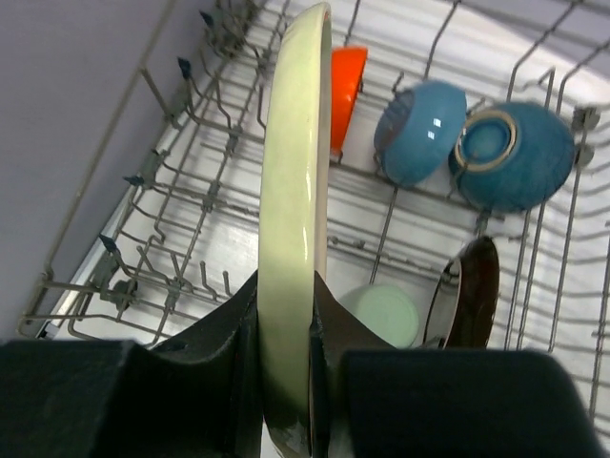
In camera coordinates, the pale green cup @ (386, 315) has a depth of 29 centimeters.
In camera coordinates, the large cream plate @ (291, 191) has a depth of 10 centimeters.
In camera coordinates, point (204, 114) has a depth of 45 centimeters.
In camera coordinates, point (380, 225) has a depth of 45 centimeters.
In camera coordinates, point (273, 340) has a depth of 10 centimeters.
